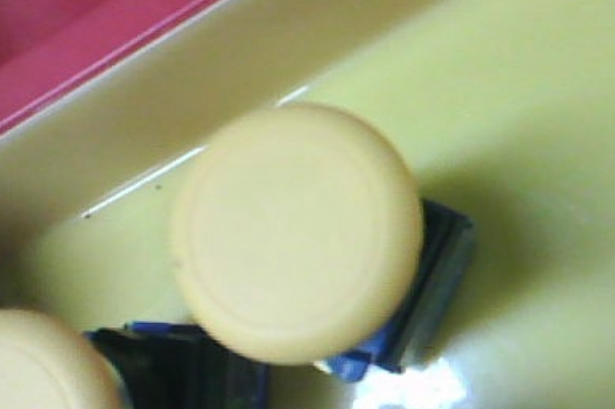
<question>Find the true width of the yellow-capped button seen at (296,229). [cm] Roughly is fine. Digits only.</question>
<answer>4</answer>
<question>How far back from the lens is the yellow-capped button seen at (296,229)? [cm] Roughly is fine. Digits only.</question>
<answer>11</answer>
